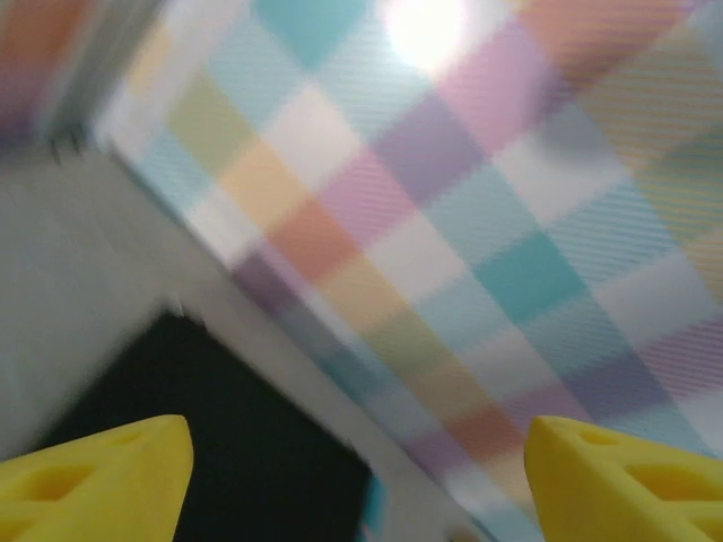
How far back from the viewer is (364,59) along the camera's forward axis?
41.5cm

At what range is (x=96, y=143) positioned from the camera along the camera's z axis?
533mm

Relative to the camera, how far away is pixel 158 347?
1.271 ft

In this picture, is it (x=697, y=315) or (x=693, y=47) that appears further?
(x=697, y=315)

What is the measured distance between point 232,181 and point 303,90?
0.141m

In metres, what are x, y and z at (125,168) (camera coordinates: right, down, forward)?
(-0.283, -0.128, 0.545)

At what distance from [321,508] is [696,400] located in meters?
0.422

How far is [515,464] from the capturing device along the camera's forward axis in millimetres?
609

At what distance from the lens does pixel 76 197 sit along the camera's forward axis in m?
0.476

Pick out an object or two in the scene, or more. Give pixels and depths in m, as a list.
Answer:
- black rectangular case [215,452]: 0.377 m
- pastel plaid wall [475,226]: 0.463 m

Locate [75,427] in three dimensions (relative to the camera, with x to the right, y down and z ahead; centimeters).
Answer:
(-19.9, 11.0, 31.2)

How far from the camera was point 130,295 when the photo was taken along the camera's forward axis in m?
0.464

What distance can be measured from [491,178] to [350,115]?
154mm

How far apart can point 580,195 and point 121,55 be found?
1.627ft

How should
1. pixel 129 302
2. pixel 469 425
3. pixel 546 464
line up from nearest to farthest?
1. pixel 546 464
2. pixel 129 302
3. pixel 469 425

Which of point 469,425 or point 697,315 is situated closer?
point 697,315

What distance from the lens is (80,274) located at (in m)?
0.437

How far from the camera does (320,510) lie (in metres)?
0.422
